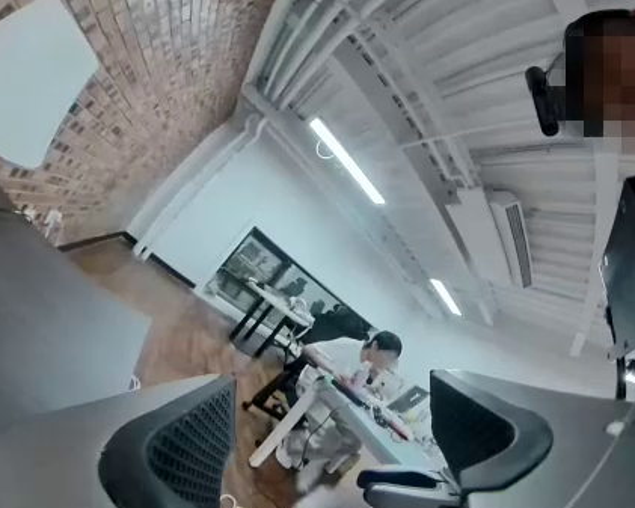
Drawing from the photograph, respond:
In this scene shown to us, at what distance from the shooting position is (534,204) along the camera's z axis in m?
1.621

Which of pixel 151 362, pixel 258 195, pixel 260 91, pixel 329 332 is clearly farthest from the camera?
pixel 258 195

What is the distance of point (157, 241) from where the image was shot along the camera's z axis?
2.666m

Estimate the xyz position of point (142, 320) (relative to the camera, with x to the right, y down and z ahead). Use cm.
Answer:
(-43.9, 16.4, 48.5)

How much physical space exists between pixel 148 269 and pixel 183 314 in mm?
828

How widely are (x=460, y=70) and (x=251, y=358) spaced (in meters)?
3.430

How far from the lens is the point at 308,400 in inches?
45.61

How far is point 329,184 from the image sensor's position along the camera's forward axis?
3.067 m

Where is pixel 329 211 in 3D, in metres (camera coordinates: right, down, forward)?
(0.195, -0.690, 3.671)

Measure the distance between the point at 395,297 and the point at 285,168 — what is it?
3.340 m

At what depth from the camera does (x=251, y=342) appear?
290.7 cm

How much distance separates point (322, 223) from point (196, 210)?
1.870m

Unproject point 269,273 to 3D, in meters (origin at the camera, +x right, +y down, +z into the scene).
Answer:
(-0.754, 0.307, 3.521)

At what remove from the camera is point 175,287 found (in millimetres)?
2702

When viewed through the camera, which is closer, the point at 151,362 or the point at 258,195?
the point at 151,362

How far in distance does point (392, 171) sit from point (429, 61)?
56.12 inches

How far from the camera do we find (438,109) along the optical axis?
147.3 cm

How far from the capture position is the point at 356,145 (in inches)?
107.65

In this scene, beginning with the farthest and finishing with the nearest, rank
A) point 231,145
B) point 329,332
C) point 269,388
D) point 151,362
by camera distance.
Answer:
point 231,145 > point 329,332 > point 269,388 > point 151,362

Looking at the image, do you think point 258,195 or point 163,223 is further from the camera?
point 258,195

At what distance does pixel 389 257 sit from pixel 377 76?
2785 mm

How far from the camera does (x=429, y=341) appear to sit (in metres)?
4.593

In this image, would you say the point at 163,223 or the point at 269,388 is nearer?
the point at 269,388
